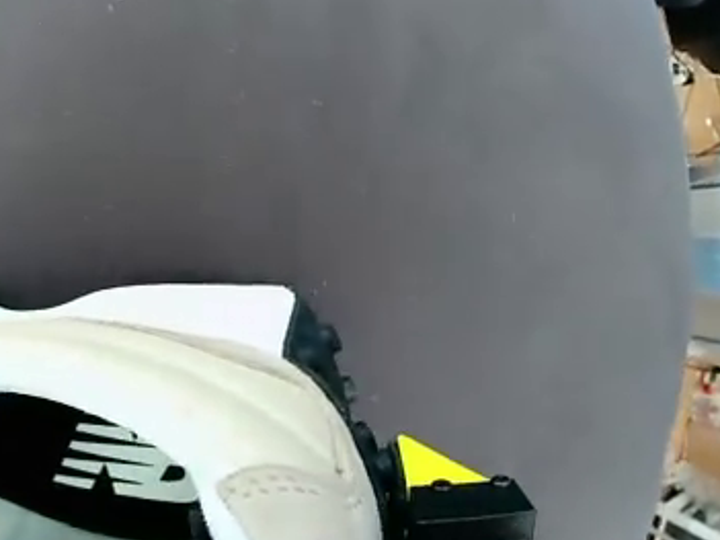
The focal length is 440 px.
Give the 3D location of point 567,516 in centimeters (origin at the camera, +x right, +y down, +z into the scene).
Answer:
(12.9, 15.4, 21.8)

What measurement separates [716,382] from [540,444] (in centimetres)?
181.7

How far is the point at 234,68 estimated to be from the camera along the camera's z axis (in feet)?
0.51

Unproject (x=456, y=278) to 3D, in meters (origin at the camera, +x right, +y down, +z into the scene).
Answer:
(0.042, 0.004, 0.185)

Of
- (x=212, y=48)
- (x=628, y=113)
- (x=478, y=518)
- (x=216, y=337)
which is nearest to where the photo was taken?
(x=478, y=518)

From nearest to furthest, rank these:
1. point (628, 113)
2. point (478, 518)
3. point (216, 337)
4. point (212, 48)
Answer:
point (478, 518)
point (216, 337)
point (212, 48)
point (628, 113)

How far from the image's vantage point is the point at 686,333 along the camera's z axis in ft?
0.80

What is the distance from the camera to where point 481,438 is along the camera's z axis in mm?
194

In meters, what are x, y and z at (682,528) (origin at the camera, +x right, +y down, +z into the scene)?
(1.312, 1.053, 1.163)

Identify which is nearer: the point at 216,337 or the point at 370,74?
the point at 216,337

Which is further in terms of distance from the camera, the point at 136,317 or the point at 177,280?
the point at 177,280

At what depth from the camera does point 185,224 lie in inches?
6.00

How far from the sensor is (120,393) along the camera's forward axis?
3.03 inches

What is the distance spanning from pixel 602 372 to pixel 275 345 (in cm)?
19.7

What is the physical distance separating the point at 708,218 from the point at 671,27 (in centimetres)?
156.1

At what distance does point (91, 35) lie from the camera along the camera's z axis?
0.444 feet

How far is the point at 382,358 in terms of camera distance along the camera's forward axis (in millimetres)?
177

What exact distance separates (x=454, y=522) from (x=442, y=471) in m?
0.02

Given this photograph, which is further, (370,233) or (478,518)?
(370,233)

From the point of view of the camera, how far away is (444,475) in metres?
0.09

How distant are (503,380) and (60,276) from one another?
0.20m

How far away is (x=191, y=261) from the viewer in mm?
154
